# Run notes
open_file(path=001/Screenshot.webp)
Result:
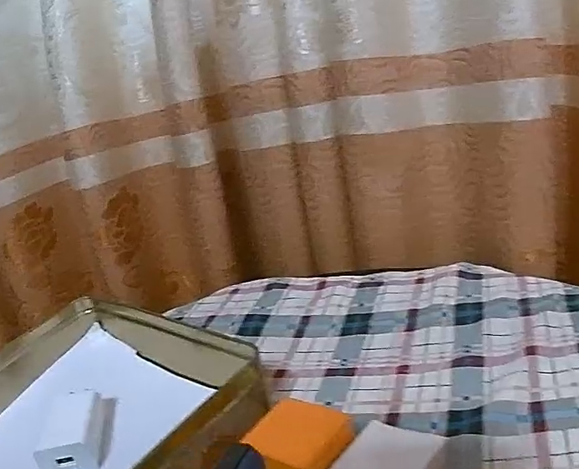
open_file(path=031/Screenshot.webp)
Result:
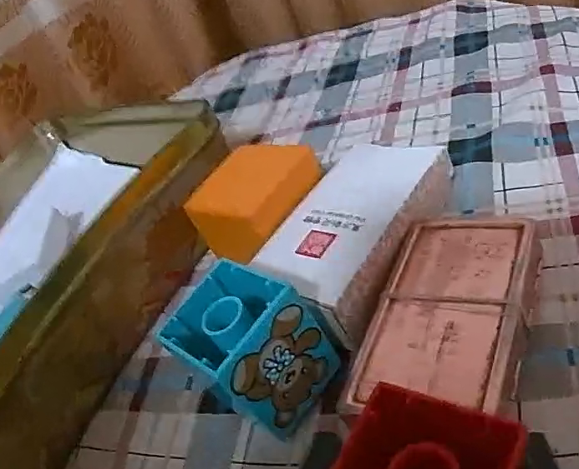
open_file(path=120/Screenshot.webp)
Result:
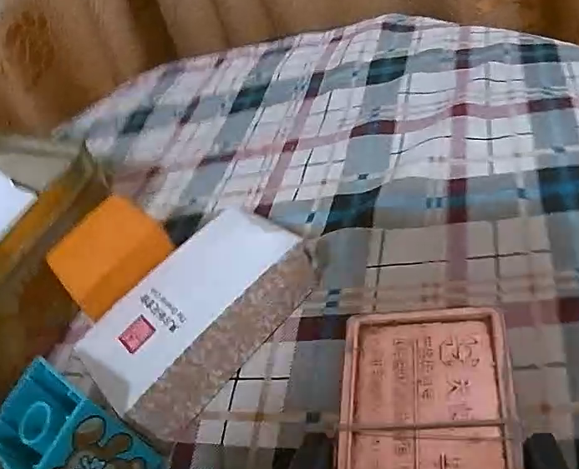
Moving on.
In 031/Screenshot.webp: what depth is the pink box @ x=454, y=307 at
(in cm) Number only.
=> 13
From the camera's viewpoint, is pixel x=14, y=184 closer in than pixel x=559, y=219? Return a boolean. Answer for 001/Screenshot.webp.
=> false
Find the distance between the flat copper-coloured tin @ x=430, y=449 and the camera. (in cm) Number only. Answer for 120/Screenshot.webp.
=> 10
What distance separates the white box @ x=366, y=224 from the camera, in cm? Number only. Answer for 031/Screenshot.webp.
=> 16
